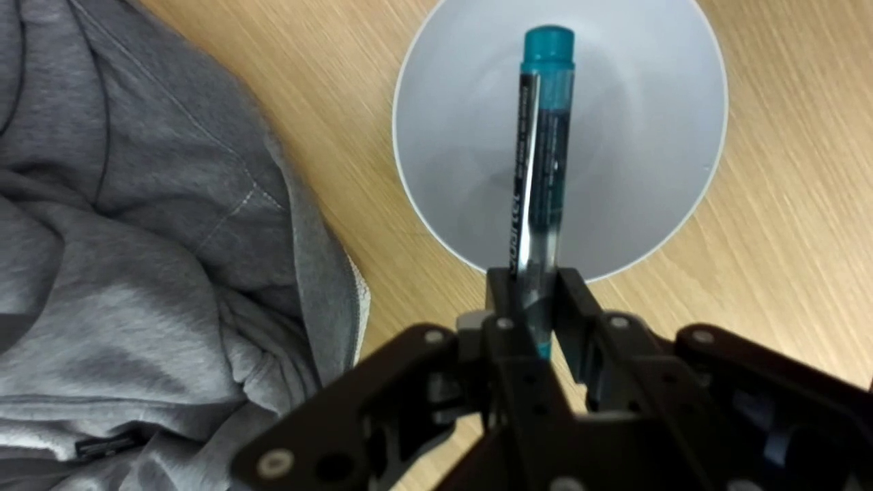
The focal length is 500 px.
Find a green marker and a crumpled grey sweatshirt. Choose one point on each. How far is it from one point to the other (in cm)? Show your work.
Green marker: pixel (545, 149), depth ≈ 14.4 cm
Crumpled grey sweatshirt: pixel (157, 273), depth ≈ 26.6 cm
Gap in the image plane ≈ 18.5 cm
Depth gap = 26.6 - 14.4 = 12.2 cm
Distance = sqrt(gap in the image plane^2 + depth gap^2) = sqrt(18.5^2 + 12.2^2) = 22.2 cm
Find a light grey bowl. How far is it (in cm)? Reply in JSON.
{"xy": [655, 144], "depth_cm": 28.9}
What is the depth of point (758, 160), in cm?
32.5
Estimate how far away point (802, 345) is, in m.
0.36
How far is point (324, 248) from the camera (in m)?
0.30
